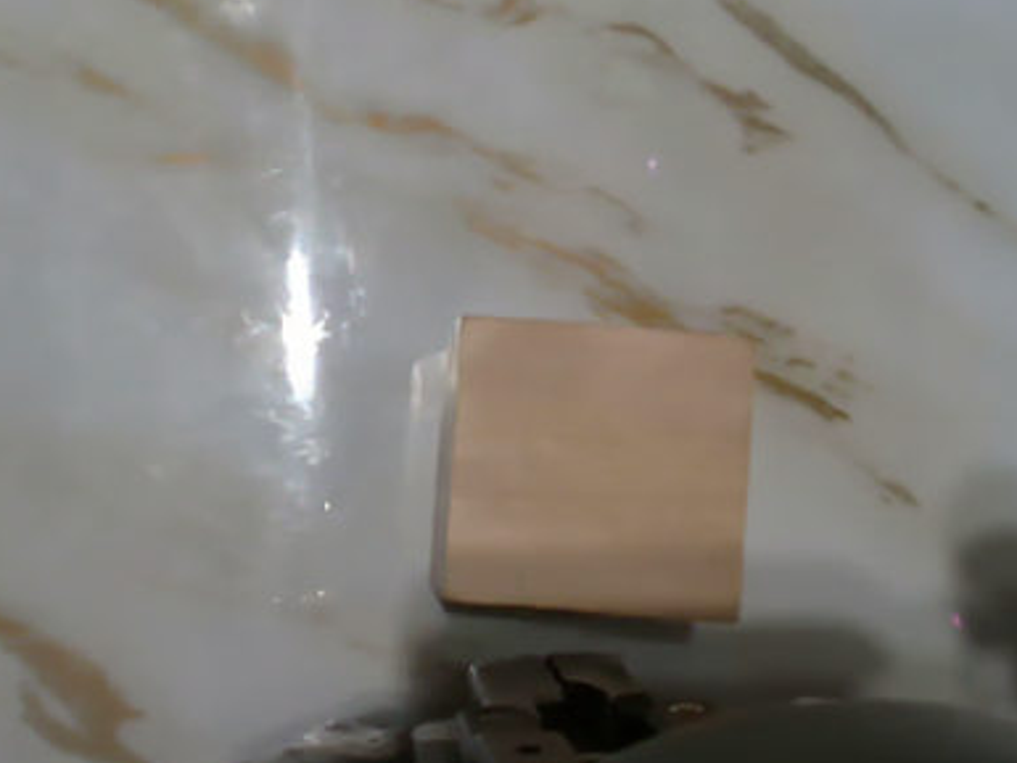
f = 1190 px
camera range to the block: 0.201m.
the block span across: 0.051m.
